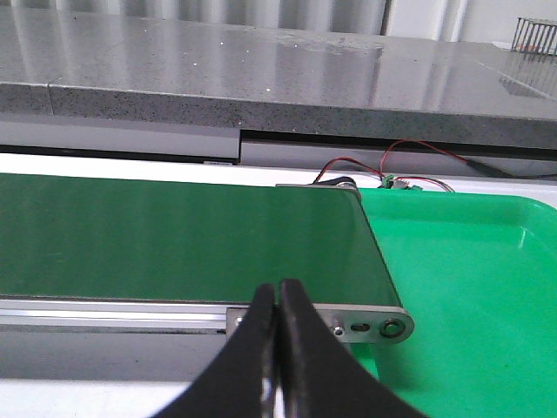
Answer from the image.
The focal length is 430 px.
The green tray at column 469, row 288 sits 38.2 centimeters from the camera.
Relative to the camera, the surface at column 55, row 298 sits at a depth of 25.1 centimeters.
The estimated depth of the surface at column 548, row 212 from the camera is 45.3 centimeters.
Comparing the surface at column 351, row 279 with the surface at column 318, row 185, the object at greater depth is the surface at column 318, row 185.
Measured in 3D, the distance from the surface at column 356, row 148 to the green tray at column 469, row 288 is 24.2 centimeters.
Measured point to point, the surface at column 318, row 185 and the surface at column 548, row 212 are 25.6 centimeters apart.
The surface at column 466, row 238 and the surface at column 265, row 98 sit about 27.6 centimeters from each other.
